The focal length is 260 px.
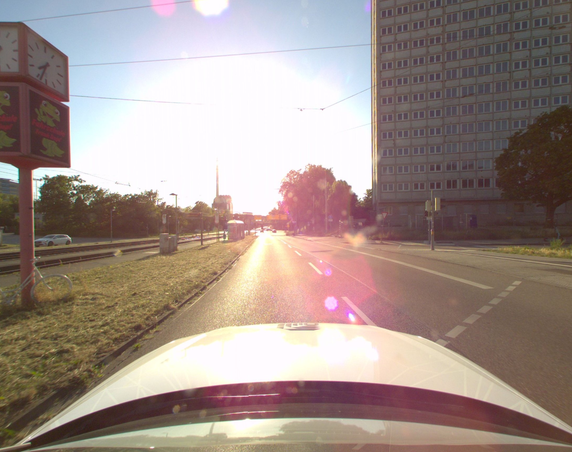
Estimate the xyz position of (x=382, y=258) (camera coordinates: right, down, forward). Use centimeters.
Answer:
(443, 145, 1154)

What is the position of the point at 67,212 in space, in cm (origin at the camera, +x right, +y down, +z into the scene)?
(-4776, -300, 5776)

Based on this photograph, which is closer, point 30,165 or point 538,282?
point 30,165

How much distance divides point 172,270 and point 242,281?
3790mm

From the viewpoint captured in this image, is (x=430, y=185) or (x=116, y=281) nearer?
(x=116, y=281)

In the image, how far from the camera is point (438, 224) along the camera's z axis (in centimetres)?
2715

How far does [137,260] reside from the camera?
13.5m

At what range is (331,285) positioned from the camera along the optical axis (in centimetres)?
657

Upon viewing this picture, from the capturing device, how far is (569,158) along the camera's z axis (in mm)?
19136

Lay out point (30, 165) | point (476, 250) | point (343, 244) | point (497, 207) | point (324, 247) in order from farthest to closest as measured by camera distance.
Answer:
point (497, 207)
point (343, 244)
point (324, 247)
point (476, 250)
point (30, 165)

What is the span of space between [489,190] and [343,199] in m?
20.8

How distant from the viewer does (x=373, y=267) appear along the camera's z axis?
9.15 meters

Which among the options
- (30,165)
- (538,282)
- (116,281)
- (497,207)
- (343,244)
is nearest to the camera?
(30,165)

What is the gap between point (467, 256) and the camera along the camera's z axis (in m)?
10.7

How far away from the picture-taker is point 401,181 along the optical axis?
39.1m

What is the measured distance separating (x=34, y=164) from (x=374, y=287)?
780 centimetres

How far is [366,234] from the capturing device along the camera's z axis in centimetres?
3233

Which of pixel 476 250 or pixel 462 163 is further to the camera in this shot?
pixel 462 163

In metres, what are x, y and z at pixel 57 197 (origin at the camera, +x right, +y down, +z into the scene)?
(-49.83, -6.12, 57.53)

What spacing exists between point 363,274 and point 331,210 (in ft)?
121

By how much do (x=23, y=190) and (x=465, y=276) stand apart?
10.6 m

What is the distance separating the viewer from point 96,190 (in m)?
70.0

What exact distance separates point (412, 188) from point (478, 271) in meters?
34.6
